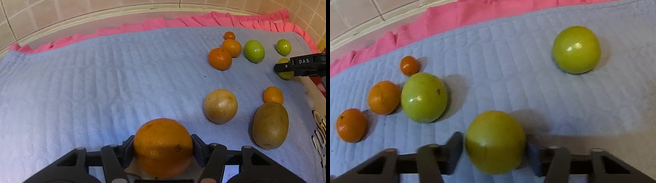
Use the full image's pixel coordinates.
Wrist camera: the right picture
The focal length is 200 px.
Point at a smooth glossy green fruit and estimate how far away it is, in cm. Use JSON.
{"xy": [495, 142], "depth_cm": 11.9}
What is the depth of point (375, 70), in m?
0.25
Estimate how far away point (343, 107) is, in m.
0.22
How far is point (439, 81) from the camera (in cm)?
18.9
